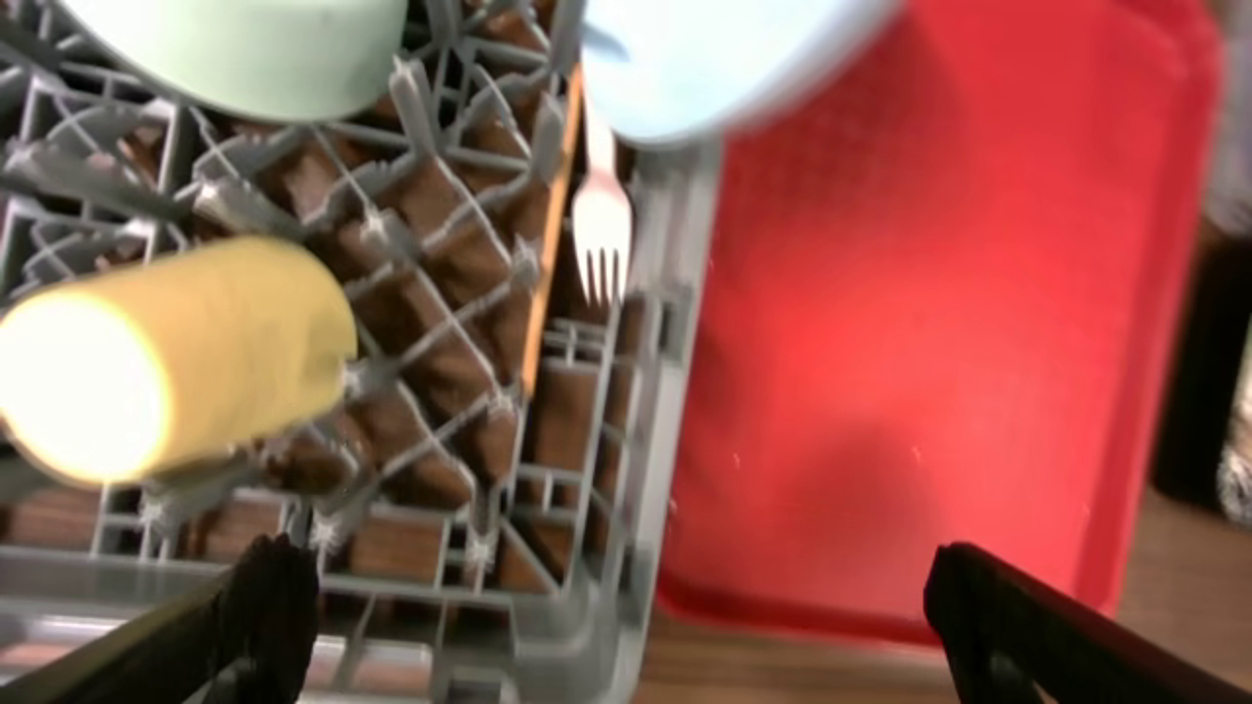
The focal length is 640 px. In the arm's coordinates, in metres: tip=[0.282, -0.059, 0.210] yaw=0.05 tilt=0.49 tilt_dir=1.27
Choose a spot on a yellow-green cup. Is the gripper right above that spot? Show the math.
Yellow-green cup: pixel (178, 382)
Spot straight below the gripper: (542, 422)
Offset right in the picture ~ -0.109 m
Offset up in the picture ~ 0.024 m
Picture right, in the arm's axes = (cos(yaw), sin(yaw)) = (cos(0.05), sin(0.05)) = (0.999, 0.050)
Picture up, in the arm's axes = (-sin(yaw), cos(yaw)) = (-0.050, 0.999)
Move = offset right * picture right + offset up * picture up = -0.109 * (0.999, 0.050) + 0.024 * (-0.050, 0.999) = (-0.110, 0.019) m
Goal = tip + move = (0.282, -0.059) + (-0.110, 0.019) = (0.172, -0.040) m
Distance to move = sqrt((-0.110)**2 + 0.019**2) = 0.112 m
Lined up (within 0.02 m)? 0.112 >= 0.02, so no
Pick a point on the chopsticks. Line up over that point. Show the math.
Chopsticks: pixel (558, 218)
Spot straight below the gripper: (542, 422)
Offset right in the picture ~ 0.005 m
Offset up in the picture ~ 0.096 m
Picture right, in the arm's axes = (cos(yaw), sin(yaw)) = (cos(0.05), sin(0.05)) = (0.999, 0.050)
Picture up, in the arm's axes = (-sin(yaw), cos(yaw)) = (-0.050, 0.999)
Move = offset right * picture right + offset up * picture up = 0.005 * (0.999, 0.050) + 0.096 * (-0.050, 0.999) = (0.000, 0.096) m
Goal = tip + move = (0.282, -0.059) + (0.000, 0.096) = (0.282, 0.037) m
Distance to move = sqrt(0.000**2 + 0.096**2) = 0.096 m
Lined up already (within 0.02 m)? 0.096 >= 0.02, so no
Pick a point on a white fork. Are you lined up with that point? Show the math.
White fork: pixel (601, 218)
Spot straight below the gripper: (542, 422)
Offset right in the picture ~ 0.023 m
Offset up in the picture ~ 0.093 m
Picture right, in the arm's axes = (cos(yaw), sin(yaw)) = (cos(0.05), sin(0.05)) = (0.999, 0.050)
Picture up, in the arm's axes = (-sin(yaw), cos(yaw)) = (-0.050, 0.999)
Move = offset right * picture right + offset up * picture up = 0.023 * (0.999, 0.050) + 0.093 * (-0.050, 0.999) = (0.018, 0.094) m
Goal = tip + move = (0.282, -0.059) + (0.018, 0.094) = (0.300, 0.035) m
Distance to move = sqrt(0.018**2 + 0.094**2) = 0.096 m
Lined up (within 0.02 m)? 0.096 >= 0.02, so no
